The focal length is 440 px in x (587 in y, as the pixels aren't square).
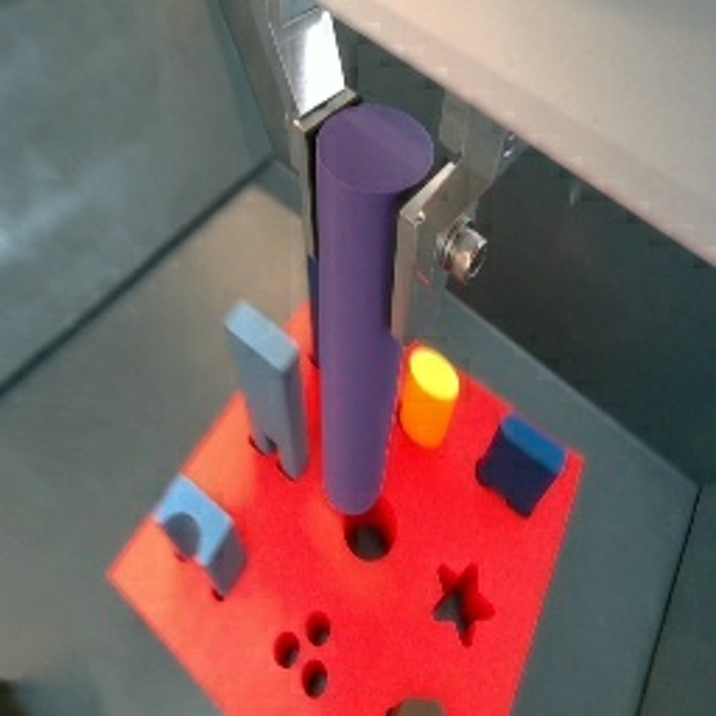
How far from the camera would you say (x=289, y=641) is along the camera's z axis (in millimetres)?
268

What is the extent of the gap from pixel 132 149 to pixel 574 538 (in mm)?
485

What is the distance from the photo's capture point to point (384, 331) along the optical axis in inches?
6.18

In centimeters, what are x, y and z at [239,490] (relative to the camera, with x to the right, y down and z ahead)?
(-7.5, 6.8, 29.5)

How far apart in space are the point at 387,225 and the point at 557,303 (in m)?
0.297

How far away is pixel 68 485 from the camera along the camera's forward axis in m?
0.345

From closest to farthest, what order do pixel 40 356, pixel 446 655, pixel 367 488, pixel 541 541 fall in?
pixel 367 488, pixel 446 655, pixel 541 541, pixel 40 356

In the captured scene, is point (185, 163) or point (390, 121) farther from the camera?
point (185, 163)

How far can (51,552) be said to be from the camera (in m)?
0.323

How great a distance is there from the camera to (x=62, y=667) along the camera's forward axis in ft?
0.954

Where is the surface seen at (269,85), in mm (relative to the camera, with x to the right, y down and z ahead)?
(-91, -232, 493)

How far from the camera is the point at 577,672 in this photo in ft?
0.971

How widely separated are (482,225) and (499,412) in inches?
5.37

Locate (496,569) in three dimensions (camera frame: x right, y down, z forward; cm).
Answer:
(9.3, 10.1, 27.6)

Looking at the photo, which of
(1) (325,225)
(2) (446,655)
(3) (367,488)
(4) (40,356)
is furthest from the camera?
(4) (40,356)

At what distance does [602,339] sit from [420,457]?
17.9 centimetres

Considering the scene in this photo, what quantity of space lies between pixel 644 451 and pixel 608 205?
163mm

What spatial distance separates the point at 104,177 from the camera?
16.68 inches

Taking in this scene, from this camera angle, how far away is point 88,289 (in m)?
0.413

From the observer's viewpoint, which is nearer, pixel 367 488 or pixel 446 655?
pixel 367 488

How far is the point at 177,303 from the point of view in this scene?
0.428m

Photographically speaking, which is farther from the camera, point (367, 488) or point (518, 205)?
point (518, 205)

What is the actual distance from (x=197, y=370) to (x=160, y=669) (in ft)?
0.596
